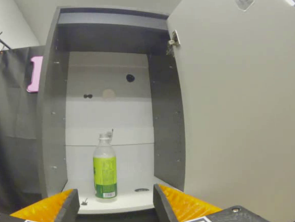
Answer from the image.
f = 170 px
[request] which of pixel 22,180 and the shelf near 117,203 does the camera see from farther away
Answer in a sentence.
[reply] Between pixel 22,180 and the shelf near 117,203, the object deeper in the scene is pixel 22,180.
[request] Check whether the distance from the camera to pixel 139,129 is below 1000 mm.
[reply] Yes.
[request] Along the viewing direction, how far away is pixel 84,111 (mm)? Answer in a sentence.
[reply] The camera's distance to pixel 84,111 comes out to 630 mm.
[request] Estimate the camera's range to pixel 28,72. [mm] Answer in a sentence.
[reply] The z-distance from the camera to pixel 28,72 is 961 mm.
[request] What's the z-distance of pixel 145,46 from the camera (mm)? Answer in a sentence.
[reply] Looking through the camera, pixel 145,46 is about 661 mm away.
